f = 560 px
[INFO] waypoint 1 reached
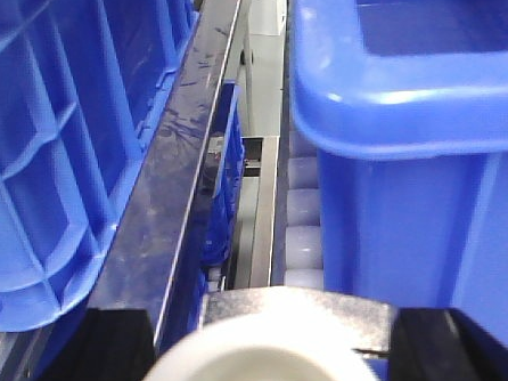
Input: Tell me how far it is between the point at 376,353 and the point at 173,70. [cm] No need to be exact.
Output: 39 centimetres
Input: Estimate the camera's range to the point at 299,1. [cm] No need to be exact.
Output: 17 centimetres
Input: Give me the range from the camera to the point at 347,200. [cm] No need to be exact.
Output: 18 centimetres
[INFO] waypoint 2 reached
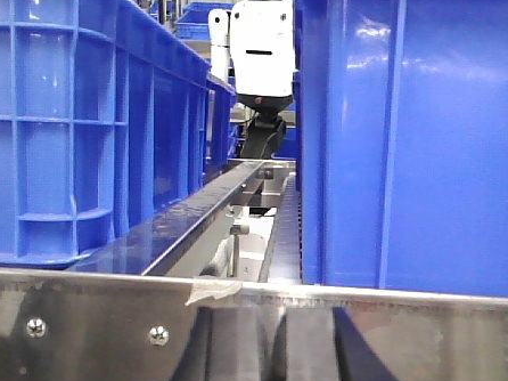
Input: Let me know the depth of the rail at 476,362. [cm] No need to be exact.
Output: 26 centimetres
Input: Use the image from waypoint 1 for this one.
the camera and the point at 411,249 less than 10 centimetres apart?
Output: nope
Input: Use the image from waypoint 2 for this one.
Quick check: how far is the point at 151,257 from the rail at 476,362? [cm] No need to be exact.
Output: 19 centimetres
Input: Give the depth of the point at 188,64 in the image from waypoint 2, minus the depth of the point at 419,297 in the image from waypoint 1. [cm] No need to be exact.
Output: 39 centimetres
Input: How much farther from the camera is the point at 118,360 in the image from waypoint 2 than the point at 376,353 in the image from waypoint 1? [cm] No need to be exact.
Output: 16 centimetres
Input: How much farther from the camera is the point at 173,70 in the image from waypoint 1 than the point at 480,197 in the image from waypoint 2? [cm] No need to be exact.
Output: 21 centimetres
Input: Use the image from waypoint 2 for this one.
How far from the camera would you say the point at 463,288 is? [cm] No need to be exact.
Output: 27 centimetres
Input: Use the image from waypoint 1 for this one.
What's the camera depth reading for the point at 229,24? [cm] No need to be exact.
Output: 51 centimetres
